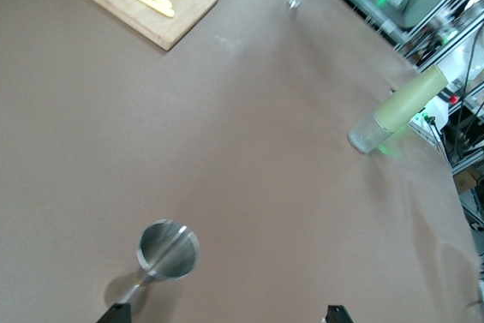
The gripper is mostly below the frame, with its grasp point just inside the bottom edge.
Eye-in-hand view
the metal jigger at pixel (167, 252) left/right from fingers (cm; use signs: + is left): 6
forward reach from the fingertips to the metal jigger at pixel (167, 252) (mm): 105
